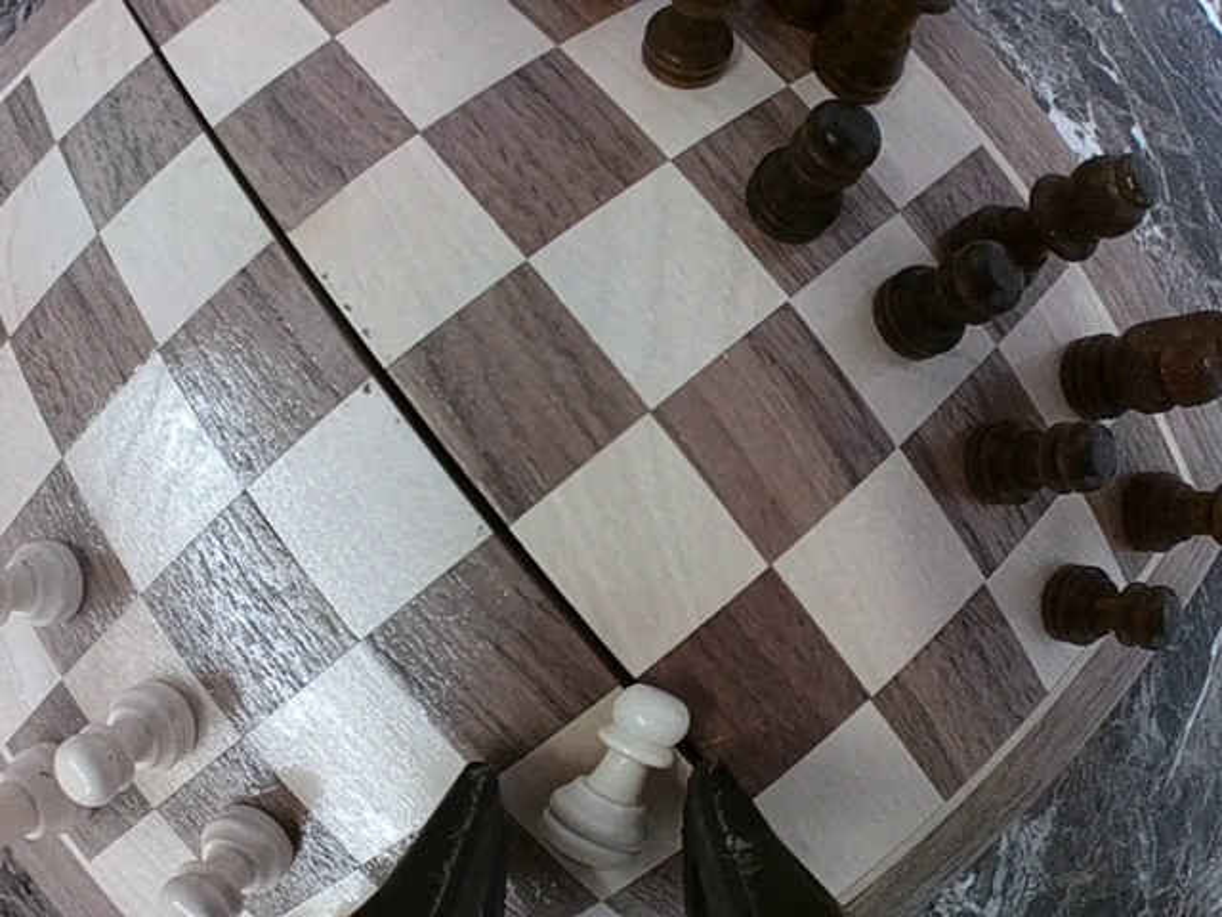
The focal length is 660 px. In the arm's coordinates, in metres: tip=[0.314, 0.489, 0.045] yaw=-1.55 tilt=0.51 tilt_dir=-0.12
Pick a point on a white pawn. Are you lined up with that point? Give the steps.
White pawn: at (592, 826)
Spot straight below the gripper: (595, 792)
Gap right in the picture ≈ -0.001 m
Gap up in the picture ≈ -0.004 m
Picture right, in the arm's axes = (cos(yaw), sin(yaw)) = (cos(-1.55), sin(-1.55)) = (0.021, -1.000)
Picture up, in the arm's axes = (-sin(yaw), cos(yaw)) = (1.000, 0.021)
Move = gap right × picture right + gap up × picture up = -0.001 × (0.021, -1.000) + (-0.004) × (1.000, 0.021) = (-0.004, 0.001) m
New position = tip + move = (0.314, 0.489) + (-0.004, 0.001) = (0.310, 0.490) m
Distance to move = √((-0.004)² + 0.001²) = 0.004 m
Lined up (within 0.02 m)? 0.004 < 0.02, so yes
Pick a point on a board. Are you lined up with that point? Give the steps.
Board: at (430, 411)
Spot straight below the gripper: (595, 792)
Gap right in the picture ≈ -0.025 m
Gap up in the picture ≈ 0.060 m
Picture right, in the arm's axes = (cos(yaw), sin(yaw)) = (cos(-1.55), sin(-1.55)) = (0.021, -1.000)
Picture up, in the arm's axes = (-sin(yaw), cos(yaw)) = (1.000, 0.021)
Move = gap right × picture right + gap up × picture up = -0.025 × (0.021, -1.000) + 0.060 × (1.000, 0.021) = (0.059, 0.026) m
New position = tip + move = (0.314, 0.489) + (0.059, 0.026) = (0.373, 0.515) m
Distance to move = √(0.059² + 0.026²) = 0.064 m
Lined up (within 0.02 m)? 0.064 ≥ 0.02, so no
